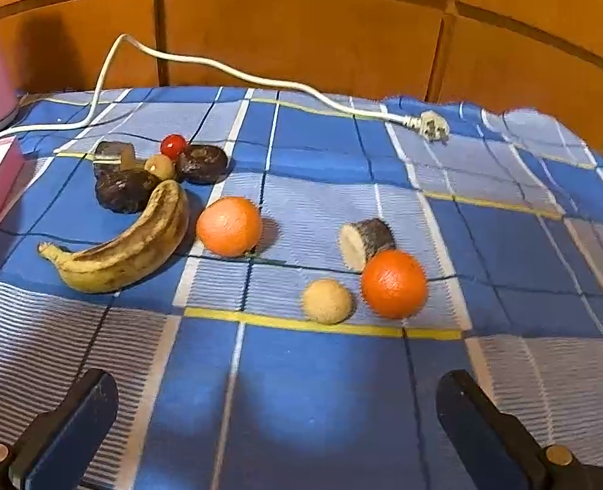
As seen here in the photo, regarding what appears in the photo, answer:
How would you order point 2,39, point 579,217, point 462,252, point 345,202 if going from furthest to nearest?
1. point 2,39
2. point 579,217
3. point 345,202
4. point 462,252

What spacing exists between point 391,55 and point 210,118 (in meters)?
0.266

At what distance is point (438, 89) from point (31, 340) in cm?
55.9

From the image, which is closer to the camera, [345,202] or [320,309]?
[320,309]

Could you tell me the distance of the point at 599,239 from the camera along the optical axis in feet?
1.054

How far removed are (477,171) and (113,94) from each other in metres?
0.467

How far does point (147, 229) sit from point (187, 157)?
0.328 ft

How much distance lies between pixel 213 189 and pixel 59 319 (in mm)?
161

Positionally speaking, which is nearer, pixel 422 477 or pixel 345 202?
pixel 422 477

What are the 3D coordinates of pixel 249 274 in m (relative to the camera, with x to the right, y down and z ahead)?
(-0.032, 0.018, 0.240)

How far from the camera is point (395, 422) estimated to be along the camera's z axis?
0.557ft

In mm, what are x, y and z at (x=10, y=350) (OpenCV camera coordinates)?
(-160, 58, 165)

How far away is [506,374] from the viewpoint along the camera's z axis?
195 millimetres

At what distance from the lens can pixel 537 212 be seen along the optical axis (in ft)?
1.112

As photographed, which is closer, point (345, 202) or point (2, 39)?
point (345, 202)

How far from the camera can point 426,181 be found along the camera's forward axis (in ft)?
1.145

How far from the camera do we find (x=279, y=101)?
0.445 meters

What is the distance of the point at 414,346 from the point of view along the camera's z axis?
20.8 centimetres

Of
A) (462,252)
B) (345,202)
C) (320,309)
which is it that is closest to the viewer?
(320,309)

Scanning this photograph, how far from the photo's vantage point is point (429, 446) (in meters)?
0.160

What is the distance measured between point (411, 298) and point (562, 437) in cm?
12.4

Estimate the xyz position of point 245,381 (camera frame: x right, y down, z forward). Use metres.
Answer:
(-0.027, 0.067, 0.180)

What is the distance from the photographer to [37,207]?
0.262m
